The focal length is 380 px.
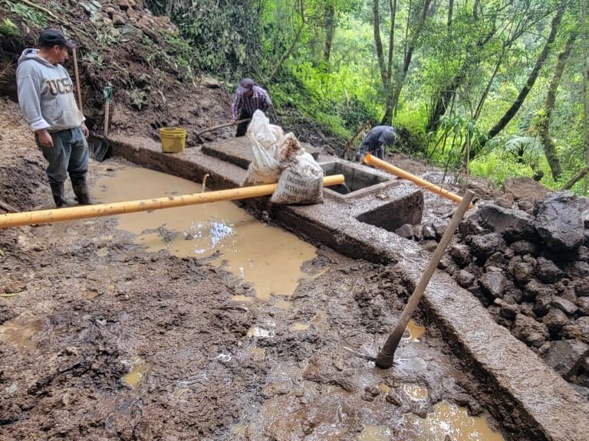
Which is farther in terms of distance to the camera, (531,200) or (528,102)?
(528,102)

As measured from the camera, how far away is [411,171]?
9.00 meters

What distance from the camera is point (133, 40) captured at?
7481 millimetres

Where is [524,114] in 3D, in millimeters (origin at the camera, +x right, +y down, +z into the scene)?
(6941, -3200, 11514)

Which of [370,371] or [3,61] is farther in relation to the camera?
[3,61]

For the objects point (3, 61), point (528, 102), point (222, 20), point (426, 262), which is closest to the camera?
point (426, 262)

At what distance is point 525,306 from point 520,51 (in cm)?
878

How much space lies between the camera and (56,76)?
11.5 ft

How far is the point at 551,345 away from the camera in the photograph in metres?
2.25

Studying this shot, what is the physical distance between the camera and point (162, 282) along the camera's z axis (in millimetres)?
2959

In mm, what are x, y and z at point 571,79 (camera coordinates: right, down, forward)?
(6711, -3426, 9249)

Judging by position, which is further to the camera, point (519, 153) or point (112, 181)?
point (519, 153)

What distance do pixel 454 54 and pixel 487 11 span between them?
1894 mm

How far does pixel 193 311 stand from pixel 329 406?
1148mm

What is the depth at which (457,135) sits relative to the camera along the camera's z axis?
7430 mm

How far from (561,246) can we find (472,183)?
4941 mm

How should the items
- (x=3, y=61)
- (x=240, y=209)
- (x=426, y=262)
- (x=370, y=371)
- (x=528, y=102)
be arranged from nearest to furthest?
(x=370, y=371) < (x=426, y=262) < (x=240, y=209) < (x=3, y=61) < (x=528, y=102)

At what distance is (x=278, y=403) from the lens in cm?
197

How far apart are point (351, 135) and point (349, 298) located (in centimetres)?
900

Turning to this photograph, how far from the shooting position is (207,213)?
4312mm

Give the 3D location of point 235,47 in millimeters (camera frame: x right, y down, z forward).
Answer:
(-1472, -4272, 9467)

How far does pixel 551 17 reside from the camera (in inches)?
366

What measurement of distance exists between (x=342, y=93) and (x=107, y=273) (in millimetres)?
10605
